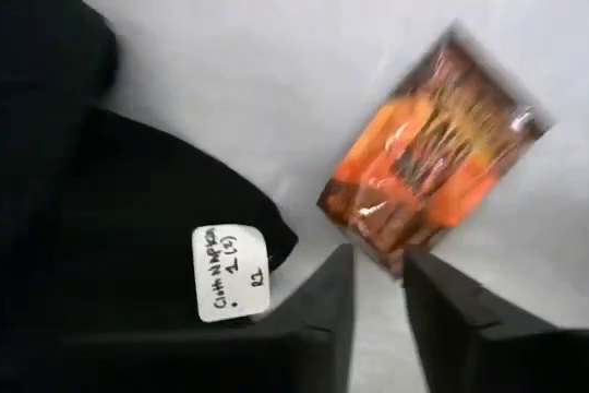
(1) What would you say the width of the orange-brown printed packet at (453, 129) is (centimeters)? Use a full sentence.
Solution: Measured across, the orange-brown printed packet at (453, 129) comes to 7.9 centimeters.
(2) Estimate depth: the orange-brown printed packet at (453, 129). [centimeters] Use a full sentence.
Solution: The orange-brown printed packet at (453, 129) lies at roughly 20.0 centimeters from the camera.
